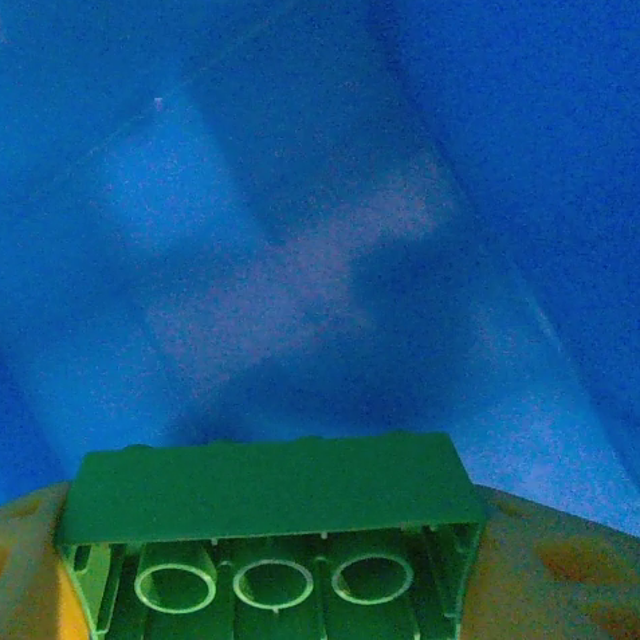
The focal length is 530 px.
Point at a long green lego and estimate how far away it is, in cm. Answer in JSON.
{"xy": [146, 558], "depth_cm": 8.2}
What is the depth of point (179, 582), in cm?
8.9
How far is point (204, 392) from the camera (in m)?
0.139
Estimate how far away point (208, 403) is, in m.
0.139
